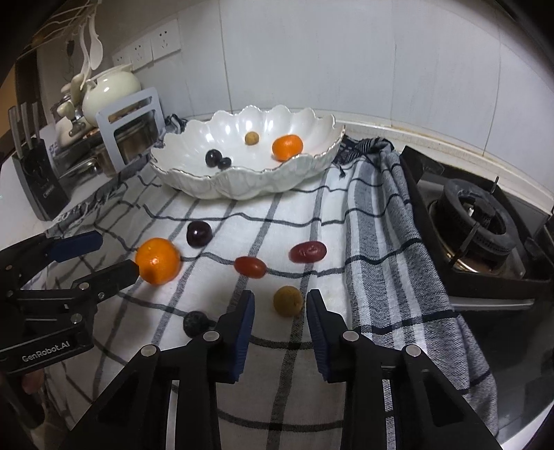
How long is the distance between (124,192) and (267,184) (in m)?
0.284

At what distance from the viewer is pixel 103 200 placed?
1.003 ft

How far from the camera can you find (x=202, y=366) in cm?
6.0

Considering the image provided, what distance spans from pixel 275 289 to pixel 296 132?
30.0 centimetres

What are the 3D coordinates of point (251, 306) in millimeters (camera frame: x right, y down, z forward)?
(-15, 36, 108)

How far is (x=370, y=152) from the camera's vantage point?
0.990 feet

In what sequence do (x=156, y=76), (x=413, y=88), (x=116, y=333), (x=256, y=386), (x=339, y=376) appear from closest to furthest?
(x=339, y=376), (x=256, y=386), (x=116, y=333), (x=413, y=88), (x=156, y=76)

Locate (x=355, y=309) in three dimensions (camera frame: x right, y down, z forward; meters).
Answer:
(0.055, 0.052, 0.142)

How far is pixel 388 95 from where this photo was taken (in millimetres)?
303

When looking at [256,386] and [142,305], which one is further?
[142,305]

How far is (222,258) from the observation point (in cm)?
19.7

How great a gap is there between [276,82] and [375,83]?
194 millimetres

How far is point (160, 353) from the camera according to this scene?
65 mm

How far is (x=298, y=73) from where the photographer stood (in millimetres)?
321

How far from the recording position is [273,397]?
11.3cm

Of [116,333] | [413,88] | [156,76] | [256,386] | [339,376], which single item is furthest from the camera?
[156,76]

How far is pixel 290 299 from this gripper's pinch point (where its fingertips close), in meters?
0.022

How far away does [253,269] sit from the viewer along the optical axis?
177 mm

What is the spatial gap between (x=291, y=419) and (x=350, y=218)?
0.602 feet

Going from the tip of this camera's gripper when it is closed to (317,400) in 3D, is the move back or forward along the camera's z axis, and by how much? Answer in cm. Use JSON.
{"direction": "back", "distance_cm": 2.0}

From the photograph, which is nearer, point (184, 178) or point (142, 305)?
point (142, 305)

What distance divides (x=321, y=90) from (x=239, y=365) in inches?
17.26

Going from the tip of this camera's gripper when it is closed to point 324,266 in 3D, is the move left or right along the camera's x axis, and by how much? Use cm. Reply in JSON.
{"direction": "right", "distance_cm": 3.9}

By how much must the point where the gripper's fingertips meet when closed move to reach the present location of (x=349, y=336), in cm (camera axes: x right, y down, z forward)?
(2.6, 0.3, -5.4)

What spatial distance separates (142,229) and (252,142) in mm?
244

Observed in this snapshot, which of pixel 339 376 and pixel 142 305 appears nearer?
pixel 339 376

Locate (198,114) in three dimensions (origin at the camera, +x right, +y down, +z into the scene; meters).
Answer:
(-0.197, -0.299, 0.424)
